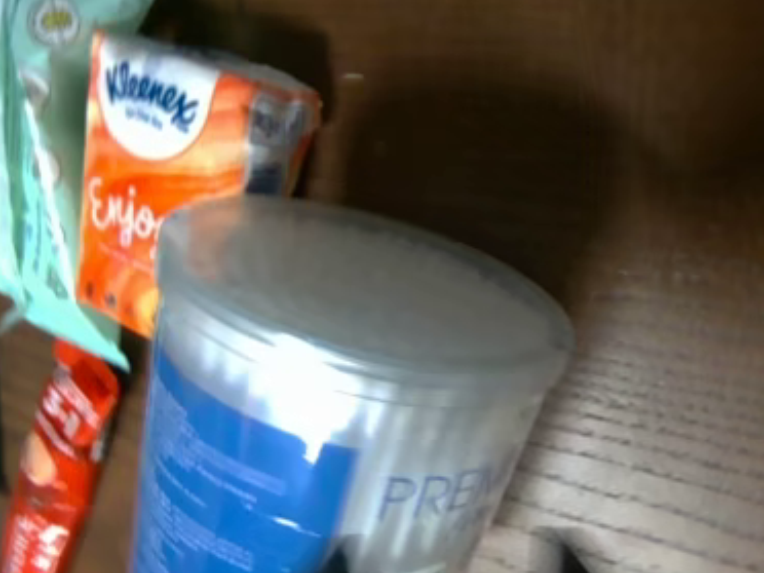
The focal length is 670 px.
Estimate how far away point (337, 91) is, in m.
0.168
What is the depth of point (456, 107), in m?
0.157
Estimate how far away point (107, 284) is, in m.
0.176
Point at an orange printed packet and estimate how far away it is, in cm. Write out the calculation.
Position in the image: (64, 442)
Edges: (15, 490), (87, 509)
Size in the image = √((87 − 15)² + (509 − 490)²) = 74 px
Physical size ≈ 2.7 cm
Depth = focal length × physical size ÷ size in the image = 670 × 2.7 ÷ 74 = 24.4 cm
